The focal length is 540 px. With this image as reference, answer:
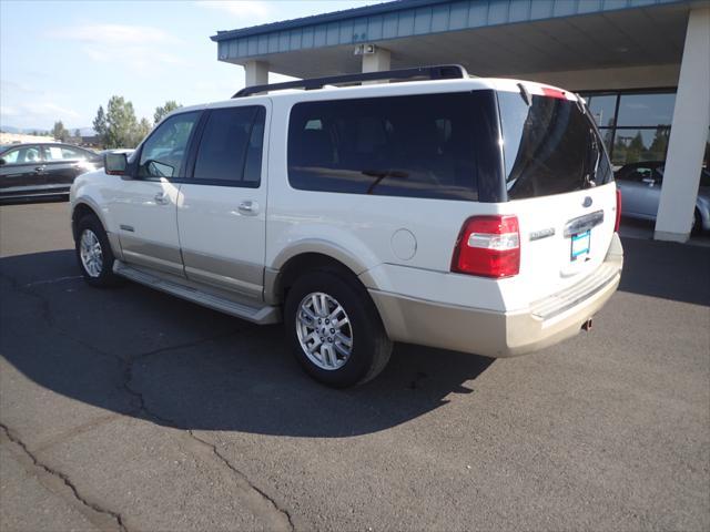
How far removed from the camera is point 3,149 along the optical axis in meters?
12.7

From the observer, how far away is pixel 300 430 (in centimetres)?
319

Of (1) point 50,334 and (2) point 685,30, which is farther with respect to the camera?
(2) point 685,30

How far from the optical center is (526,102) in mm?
3059

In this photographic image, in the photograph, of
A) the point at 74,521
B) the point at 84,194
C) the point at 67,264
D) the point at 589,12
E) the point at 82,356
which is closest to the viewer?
the point at 74,521

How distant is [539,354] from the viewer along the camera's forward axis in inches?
172

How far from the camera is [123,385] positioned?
371cm

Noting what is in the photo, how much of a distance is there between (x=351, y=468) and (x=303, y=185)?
184 cm

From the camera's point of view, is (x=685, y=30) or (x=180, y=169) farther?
(x=685, y=30)

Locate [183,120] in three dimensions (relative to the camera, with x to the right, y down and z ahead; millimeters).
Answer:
(-1533, -1305, 4816)

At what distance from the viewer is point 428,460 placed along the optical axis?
2.91 metres

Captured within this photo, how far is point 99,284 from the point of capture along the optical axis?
19.5 feet

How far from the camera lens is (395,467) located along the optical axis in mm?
2848

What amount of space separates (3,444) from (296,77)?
52.6ft

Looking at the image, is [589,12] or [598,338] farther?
[589,12]

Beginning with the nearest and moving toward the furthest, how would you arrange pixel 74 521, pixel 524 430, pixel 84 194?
pixel 74 521 → pixel 524 430 → pixel 84 194

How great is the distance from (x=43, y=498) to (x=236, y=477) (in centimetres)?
90

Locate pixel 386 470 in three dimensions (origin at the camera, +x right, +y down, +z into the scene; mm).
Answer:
(166, 1071, 2818)

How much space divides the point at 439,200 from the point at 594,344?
251 cm

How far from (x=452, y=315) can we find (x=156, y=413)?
1.92 metres

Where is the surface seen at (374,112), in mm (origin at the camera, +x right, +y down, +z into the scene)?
(121, -960, 3363)

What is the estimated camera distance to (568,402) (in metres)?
3.58

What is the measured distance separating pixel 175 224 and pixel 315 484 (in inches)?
111
